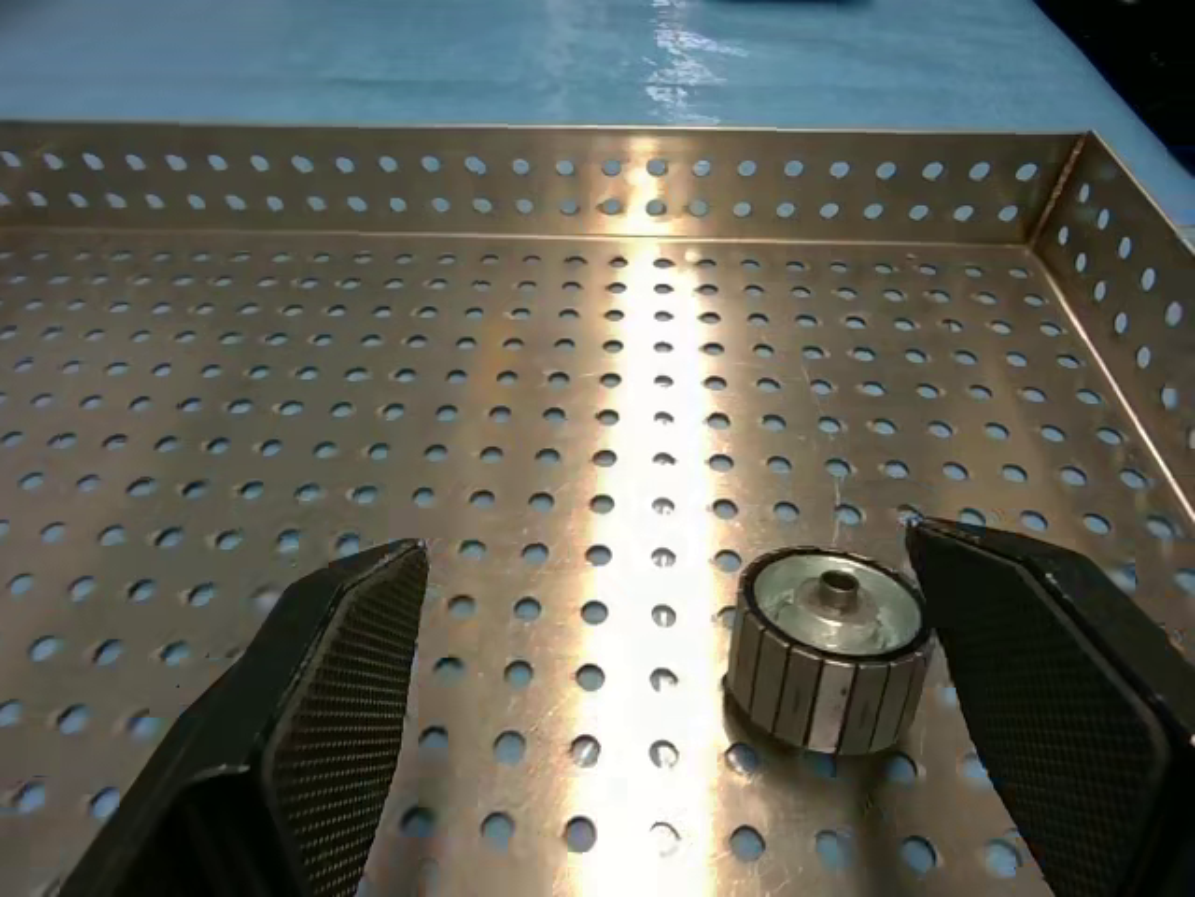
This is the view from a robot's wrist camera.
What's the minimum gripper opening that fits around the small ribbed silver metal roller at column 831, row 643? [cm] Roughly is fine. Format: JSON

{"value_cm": 4}

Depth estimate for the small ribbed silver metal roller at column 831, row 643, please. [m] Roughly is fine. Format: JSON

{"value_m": 0.13}

